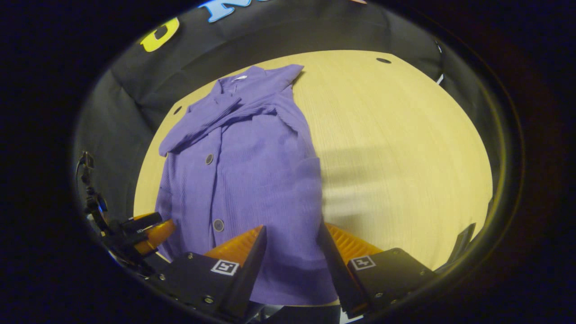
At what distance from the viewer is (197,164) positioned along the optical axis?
24.3 centimetres

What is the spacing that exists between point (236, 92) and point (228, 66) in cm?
31.7

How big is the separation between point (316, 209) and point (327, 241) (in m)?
0.05

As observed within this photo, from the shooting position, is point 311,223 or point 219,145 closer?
point 311,223

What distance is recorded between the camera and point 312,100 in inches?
9.95

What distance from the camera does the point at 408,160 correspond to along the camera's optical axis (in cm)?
15.2

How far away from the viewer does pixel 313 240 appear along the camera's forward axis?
13.8cm

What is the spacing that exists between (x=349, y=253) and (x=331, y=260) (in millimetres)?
16

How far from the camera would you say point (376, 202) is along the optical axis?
0.15 meters

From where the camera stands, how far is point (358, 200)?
0.507 ft

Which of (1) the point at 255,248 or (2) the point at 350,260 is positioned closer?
(2) the point at 350,260

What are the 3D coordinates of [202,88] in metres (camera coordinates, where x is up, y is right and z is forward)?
(0.418, -0.413, 0.505)

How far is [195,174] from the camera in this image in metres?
0.23

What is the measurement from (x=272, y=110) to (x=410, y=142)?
239 millimetres

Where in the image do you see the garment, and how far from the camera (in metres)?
(252,180), 0.202 metres

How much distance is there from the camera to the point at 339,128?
0.21 metres

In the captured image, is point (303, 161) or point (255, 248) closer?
point (255, 248)

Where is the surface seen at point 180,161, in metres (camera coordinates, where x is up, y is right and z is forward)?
(0.011, -0.249, 0.264)
